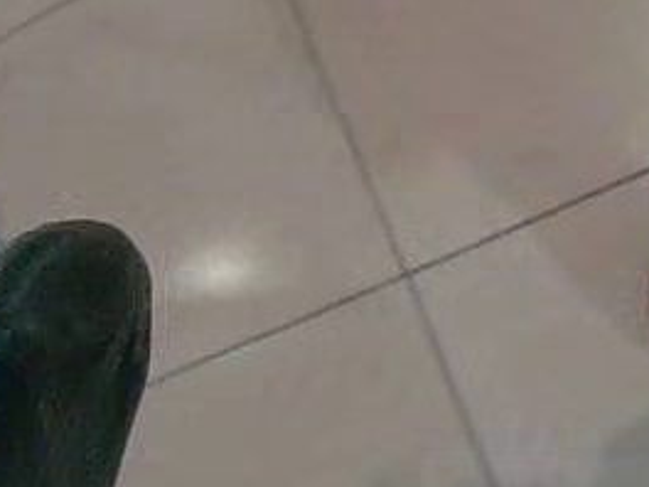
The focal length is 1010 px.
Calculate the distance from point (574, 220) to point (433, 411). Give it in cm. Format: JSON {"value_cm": 15.9}
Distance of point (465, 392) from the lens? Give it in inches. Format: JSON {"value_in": 26.4}
